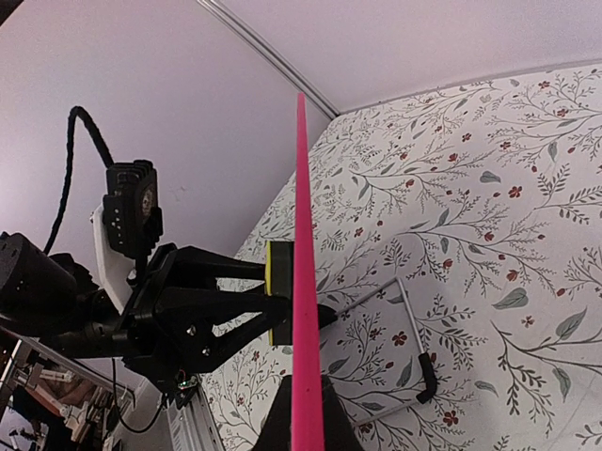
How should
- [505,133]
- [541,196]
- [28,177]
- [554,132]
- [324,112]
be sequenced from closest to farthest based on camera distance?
[541,196] → [554,132] → [505,133] → [28,177] → [324,112]

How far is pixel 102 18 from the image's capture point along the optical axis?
1.953 ft

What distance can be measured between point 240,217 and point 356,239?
0.453 m

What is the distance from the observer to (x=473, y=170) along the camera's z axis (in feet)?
1.183

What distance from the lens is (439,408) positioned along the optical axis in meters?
0.225

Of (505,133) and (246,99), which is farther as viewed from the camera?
(246,99)

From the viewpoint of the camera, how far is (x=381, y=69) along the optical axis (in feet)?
2.060

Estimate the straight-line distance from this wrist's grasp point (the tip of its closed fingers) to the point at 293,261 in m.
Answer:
0.101

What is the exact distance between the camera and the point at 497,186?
317 mm

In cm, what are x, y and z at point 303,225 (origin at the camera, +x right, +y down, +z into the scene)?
(0.0, 0.0, 11.4)

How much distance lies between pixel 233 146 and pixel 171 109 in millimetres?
191

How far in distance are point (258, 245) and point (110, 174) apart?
0.575 meters

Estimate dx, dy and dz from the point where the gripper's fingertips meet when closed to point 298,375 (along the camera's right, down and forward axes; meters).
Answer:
(-0.002, -0.018, -0.027)

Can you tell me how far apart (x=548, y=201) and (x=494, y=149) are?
120mm

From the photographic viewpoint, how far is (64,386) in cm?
103.0

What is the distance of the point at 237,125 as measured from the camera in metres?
0.812

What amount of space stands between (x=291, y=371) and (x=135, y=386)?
665 millimetres

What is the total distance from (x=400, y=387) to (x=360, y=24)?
614 mm

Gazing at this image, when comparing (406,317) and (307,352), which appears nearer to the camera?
(307,352)

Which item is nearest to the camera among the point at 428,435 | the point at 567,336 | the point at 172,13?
the point at 567,336

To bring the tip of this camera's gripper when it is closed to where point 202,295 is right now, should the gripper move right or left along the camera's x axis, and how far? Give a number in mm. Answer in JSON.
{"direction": "left", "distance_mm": 61}

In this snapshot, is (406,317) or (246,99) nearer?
(406,317)

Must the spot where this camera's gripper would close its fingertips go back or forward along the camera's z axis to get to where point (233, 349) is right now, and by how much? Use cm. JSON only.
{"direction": "forward", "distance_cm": 10.5}

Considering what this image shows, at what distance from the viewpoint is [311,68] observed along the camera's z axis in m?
0.779

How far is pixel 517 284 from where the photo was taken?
23.9 centimetres

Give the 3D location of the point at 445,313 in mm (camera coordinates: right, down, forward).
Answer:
(138, 87, 282)

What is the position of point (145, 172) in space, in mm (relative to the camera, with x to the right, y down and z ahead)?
(-88, -29, 164)
